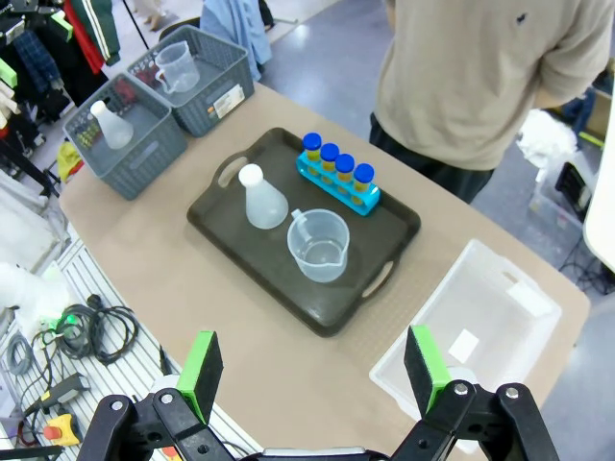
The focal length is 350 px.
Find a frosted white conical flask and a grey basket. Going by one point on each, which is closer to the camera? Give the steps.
Frosted white conical flask: pixel (265, 202), depth ≈ 61.4 cm
Grey basket: pixel (216, 64), depth ≈ 88.3 cm
Comparison: 61.4 < 88.3
Answer: frosted white conical flask
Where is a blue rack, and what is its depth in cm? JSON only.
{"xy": [312, 170], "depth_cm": 67.3}
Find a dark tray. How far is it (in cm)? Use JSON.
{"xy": [381, 234], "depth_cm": 64.6}
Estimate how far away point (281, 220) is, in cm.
66.8
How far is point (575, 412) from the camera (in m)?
1.17
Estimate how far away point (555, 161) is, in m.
1.50
